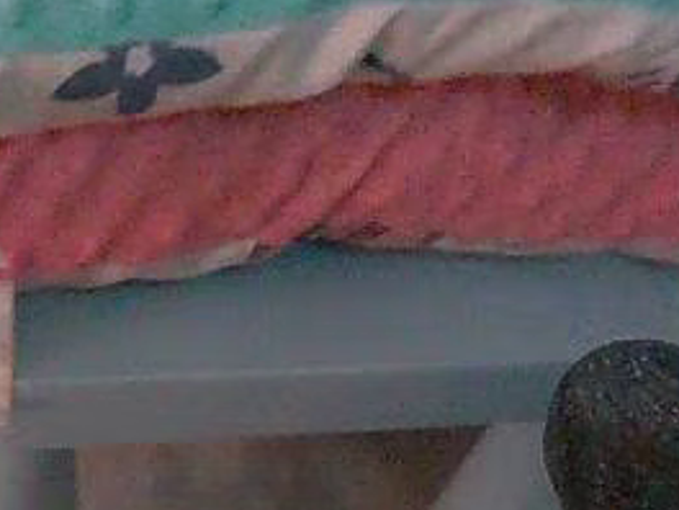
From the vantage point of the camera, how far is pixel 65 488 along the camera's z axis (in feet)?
1.425

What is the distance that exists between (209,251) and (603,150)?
13.6 cm

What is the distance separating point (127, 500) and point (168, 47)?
43.2cm

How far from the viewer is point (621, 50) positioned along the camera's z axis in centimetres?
32.3

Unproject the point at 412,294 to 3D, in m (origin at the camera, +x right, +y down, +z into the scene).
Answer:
(0.026, 0.015, 0.398)

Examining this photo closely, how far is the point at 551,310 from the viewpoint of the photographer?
0.410 metres

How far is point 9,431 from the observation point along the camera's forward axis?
1.162 feet

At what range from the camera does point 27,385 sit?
343mm

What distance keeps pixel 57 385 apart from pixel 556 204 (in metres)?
0.182

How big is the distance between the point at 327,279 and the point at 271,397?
0.048 m

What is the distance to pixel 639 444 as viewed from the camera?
9.3 centimetres

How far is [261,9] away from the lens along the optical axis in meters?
0.288

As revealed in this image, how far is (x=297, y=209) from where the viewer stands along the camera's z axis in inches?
13.76

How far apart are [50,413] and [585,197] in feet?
0.650

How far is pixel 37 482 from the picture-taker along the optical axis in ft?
1.360

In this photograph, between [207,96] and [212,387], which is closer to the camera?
[207,96]

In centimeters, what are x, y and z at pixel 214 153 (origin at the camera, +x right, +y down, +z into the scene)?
(-3.9, -3.1, 32.7)

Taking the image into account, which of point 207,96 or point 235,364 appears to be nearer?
point 207,96

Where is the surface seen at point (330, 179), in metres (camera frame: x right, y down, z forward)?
(-0.004, -0.024, 0.346)

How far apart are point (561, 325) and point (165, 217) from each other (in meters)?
0.162
